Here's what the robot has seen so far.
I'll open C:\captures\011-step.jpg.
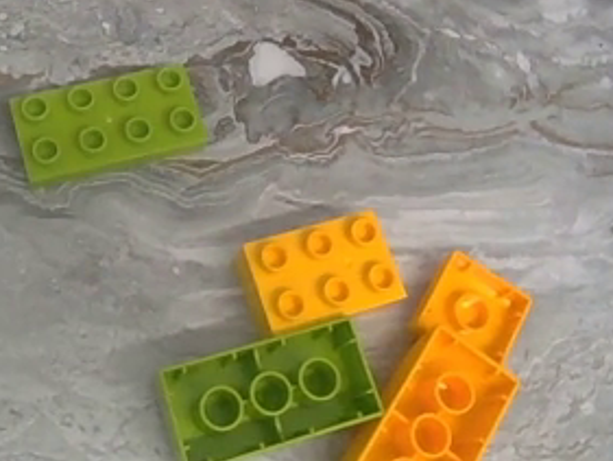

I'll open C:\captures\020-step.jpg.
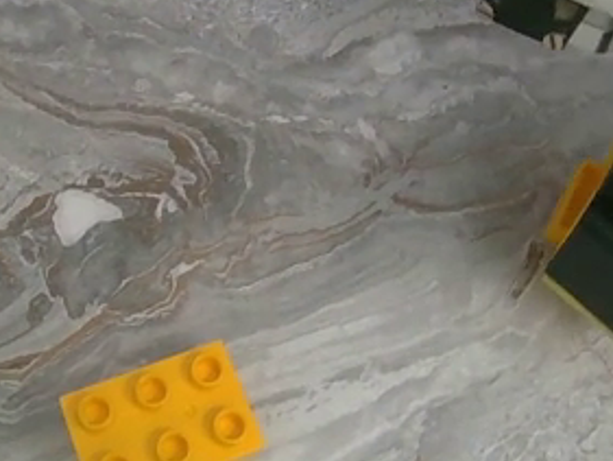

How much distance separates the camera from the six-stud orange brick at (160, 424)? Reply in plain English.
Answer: Close to 23.0 centimeters.
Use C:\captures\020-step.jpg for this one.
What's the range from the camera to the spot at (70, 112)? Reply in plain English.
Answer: 28.4 centimeters from the camera.
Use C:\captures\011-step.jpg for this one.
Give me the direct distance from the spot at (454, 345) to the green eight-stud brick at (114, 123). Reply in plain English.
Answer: I get 13.6 centimeters.
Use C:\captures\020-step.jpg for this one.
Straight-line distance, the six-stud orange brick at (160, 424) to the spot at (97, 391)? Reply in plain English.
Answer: They're about 1.9 centimeters apart.
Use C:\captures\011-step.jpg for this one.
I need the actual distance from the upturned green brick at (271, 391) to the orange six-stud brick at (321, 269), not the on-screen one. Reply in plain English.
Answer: About 4.2 centimeters, straight-line.
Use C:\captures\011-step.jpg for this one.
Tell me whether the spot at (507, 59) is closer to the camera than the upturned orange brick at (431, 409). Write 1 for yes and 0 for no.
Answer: 0
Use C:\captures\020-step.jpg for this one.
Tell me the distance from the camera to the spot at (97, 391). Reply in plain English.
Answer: Looks like 23.0 centimeters.
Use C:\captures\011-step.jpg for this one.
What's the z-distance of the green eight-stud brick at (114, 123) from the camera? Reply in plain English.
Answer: 28.9 centimeters, roughly.
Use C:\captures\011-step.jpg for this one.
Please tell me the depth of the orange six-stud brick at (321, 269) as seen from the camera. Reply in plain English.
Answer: Somewhere near 28.4 centimeters.
